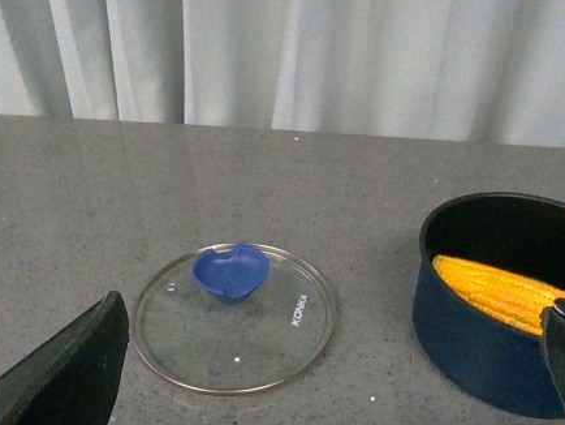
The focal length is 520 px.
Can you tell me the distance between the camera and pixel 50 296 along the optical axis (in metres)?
0.46

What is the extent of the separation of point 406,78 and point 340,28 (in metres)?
0.11

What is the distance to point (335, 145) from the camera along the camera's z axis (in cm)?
71.8

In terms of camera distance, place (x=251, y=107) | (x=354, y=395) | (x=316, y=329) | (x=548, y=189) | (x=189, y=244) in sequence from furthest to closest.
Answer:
(x=251, y=107), (x=548, y=189), (x=189, y=244), (x=316, y=329), (x=354, y=395)

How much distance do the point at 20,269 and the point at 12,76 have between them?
37.9cm

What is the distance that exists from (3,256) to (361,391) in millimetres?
364

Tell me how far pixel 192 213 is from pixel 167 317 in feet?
0.53

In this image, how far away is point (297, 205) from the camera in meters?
0.58

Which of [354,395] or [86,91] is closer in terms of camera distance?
[354,395]

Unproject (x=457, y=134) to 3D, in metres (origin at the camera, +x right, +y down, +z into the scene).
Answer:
(0.244, -0.108, 0.721)

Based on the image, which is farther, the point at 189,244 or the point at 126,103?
the point at 126,103

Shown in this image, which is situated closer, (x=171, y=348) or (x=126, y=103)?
(x=171, y=348)

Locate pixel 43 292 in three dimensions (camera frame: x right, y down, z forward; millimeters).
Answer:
(-212, 71, 460)

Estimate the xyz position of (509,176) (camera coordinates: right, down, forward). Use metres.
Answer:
(0.281, -0.045, 0.641)

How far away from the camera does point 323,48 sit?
2.213 feet

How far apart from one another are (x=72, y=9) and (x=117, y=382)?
67.8 centimetres

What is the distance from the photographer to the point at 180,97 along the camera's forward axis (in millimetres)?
766

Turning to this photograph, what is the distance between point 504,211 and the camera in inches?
17.46

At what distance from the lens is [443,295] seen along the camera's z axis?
353 millimetres

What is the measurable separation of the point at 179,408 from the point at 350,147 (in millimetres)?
447

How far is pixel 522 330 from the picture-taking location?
1.036 feet

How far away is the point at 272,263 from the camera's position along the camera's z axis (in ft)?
1.61

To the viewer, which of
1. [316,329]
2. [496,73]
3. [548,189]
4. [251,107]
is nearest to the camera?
[316,329]
